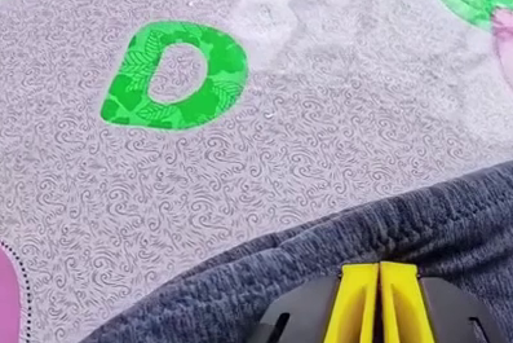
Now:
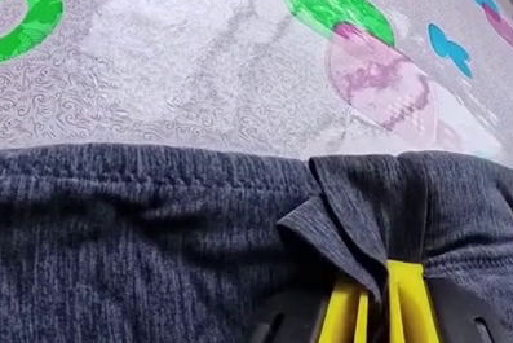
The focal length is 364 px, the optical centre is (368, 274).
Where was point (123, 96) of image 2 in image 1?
[343, 139]
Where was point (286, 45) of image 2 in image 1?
[461, 52]
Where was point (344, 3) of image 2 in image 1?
out of view
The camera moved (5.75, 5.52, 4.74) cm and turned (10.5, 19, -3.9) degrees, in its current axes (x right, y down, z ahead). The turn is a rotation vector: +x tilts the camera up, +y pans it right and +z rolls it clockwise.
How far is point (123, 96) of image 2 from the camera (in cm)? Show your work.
In image 1: (343, 139)
Lens distortion: too large to triangulate
Estimated depth ≈ 16.8 cm
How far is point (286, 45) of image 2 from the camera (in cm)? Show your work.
In image 1: (461, 52)
Lens distortion: too large to triangulate
Estimated depth ≈ 25.5 cm
